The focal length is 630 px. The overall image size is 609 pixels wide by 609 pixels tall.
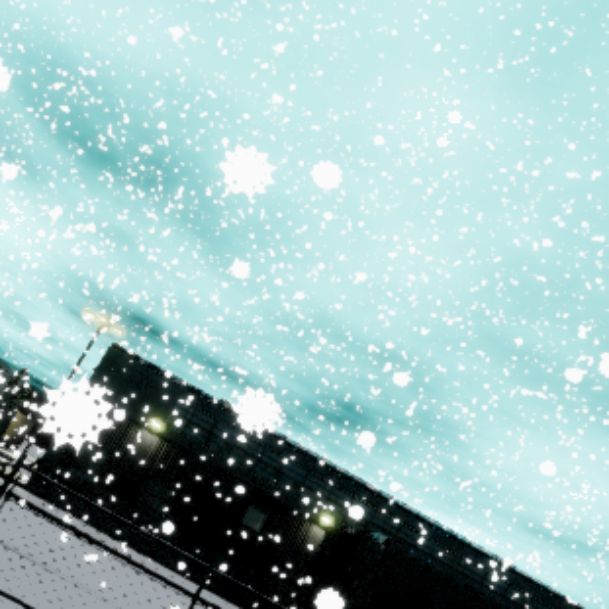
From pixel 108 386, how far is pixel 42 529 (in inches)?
398

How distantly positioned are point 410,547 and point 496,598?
1.69 metres

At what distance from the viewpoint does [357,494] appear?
30882 mm

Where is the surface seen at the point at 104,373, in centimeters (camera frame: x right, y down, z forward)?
(-956, 334, 2853)

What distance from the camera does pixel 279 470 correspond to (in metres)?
30.2

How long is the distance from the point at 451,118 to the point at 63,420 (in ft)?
24.7

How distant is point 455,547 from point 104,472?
1773 cm

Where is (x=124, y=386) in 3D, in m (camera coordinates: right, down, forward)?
(-8.70, 4.02, 28.84)

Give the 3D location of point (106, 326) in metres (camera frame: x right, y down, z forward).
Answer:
(-11.55, 1.35, 35.04)

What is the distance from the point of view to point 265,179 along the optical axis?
1866mm

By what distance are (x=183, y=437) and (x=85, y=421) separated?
94.2 feet

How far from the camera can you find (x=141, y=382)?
2913cm

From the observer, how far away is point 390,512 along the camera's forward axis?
31.2 metres

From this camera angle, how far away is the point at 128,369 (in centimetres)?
2911

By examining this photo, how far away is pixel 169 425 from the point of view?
29.1 meters

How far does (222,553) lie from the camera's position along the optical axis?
28.1 metres

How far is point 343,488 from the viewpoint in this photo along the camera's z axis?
30.8 meters
